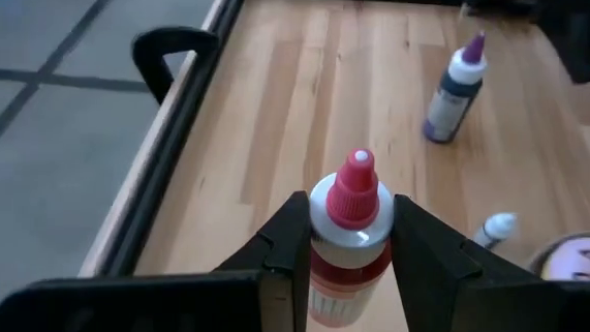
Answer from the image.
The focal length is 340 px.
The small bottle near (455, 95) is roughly 3.2 cm across.
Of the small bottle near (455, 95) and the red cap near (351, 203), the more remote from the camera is the small bottle.
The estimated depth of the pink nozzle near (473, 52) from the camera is 25.9 cm.
